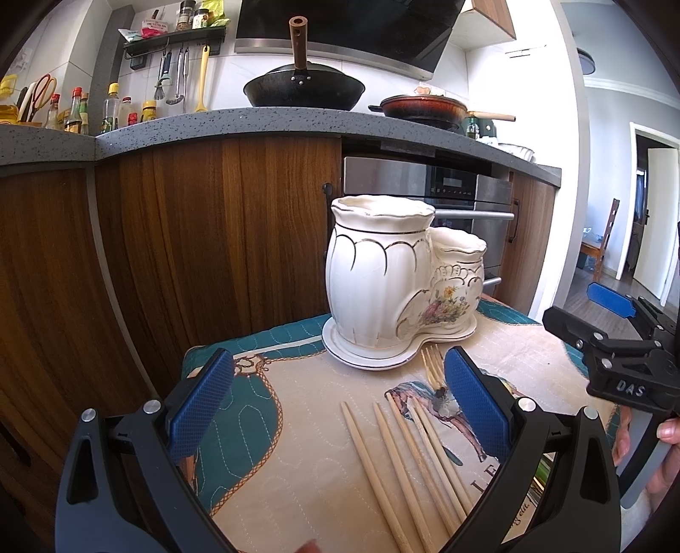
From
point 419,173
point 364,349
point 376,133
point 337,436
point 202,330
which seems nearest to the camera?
point 337,436

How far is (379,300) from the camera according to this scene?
0.194m

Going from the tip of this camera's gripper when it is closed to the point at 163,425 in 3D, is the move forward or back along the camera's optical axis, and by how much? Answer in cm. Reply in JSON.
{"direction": "back", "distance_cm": 7.3}

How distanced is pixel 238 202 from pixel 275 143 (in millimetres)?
118

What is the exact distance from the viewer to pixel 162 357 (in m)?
0.450

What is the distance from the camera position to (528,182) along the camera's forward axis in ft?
2.309

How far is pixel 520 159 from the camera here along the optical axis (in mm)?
611

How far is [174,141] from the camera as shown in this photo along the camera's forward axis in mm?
315

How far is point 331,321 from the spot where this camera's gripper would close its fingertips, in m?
0.151

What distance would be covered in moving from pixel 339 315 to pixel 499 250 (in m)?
0.751

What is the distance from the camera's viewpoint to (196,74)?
2.051ft

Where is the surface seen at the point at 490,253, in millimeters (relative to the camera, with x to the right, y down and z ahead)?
(487, -82, 724)

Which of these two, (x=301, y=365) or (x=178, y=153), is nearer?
(x=301, y=365)

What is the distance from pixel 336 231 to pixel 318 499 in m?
0.197

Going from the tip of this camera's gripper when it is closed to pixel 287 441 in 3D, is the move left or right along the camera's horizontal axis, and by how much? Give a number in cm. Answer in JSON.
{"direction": "left", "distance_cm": 3.6}

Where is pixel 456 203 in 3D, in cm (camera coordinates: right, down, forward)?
(30.6, -19.4, 59.9)

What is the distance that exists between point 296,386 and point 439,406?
12.8 centimetres

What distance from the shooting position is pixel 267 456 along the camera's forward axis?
0.494 feet

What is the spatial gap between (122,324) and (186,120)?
399mm

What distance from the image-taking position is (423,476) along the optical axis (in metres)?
0.135

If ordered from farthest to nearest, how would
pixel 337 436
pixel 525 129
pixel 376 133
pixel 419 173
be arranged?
pixel 525 129
pixel 419 173
pixel 376 133
pixel 337 436

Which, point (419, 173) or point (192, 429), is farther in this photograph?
point (419, 173)

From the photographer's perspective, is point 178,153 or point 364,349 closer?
point 364,349

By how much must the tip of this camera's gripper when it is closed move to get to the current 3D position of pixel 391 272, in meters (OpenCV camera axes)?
(0.040, -0.040, 0.056)

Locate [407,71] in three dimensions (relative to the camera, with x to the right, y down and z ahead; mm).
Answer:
(327, -956, 890)

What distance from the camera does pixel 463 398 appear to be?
0.085 m

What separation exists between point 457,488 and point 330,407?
12.3 centimetres
